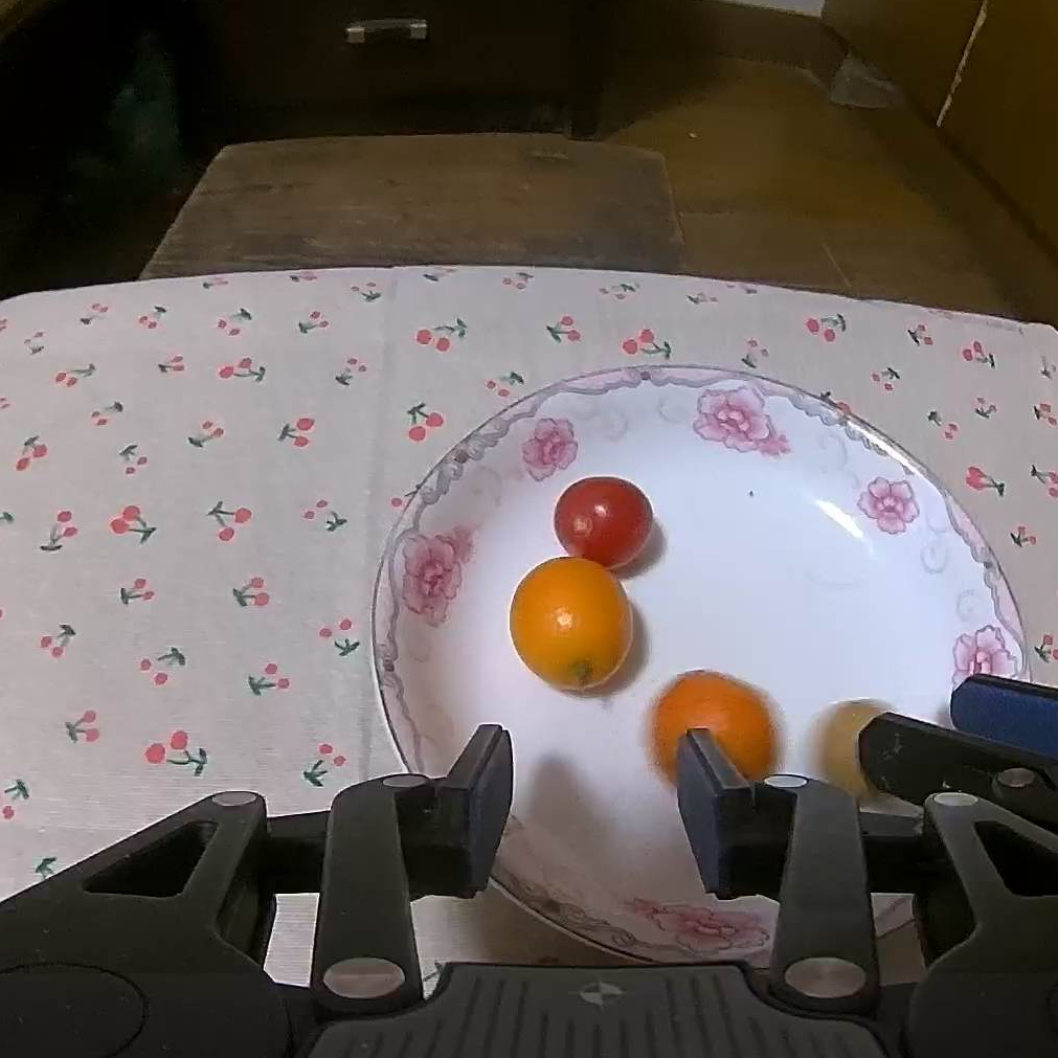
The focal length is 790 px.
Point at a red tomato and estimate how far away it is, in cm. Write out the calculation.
Position in the image: (603, 522)
Edges: (556, 502), (650, 537)
Apparent size = √((650 − 556)² + (537 − 502)²) = 100 px
True size ≈ 2.9 cm
Distance = focal length × true size / apparent size = 790 × 2.9 / 100 = 22.9 cm
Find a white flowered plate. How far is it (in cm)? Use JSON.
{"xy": [906, 510], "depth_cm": 24.3}
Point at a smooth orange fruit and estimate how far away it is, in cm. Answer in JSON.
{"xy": [571, 622], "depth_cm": 19.9}
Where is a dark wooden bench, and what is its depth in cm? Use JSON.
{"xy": [414, 196], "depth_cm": 37.5}
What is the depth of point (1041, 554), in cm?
27.5
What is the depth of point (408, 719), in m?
0.182
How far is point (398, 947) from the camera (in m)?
0.066
